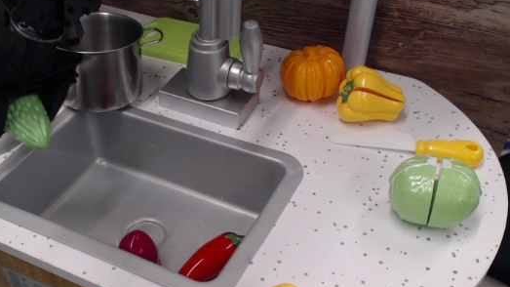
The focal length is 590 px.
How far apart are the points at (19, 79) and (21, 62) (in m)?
0.02
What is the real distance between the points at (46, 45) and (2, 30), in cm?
3.7
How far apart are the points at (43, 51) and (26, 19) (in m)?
0.03
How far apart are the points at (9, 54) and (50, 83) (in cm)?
5.0
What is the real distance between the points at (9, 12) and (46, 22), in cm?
3.6
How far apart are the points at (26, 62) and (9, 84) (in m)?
0.04
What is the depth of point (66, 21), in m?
0.43
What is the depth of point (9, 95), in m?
0.48
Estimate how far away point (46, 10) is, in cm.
42.0
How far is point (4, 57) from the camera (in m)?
0.47
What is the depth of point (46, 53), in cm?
46.0
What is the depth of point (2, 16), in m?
0.45
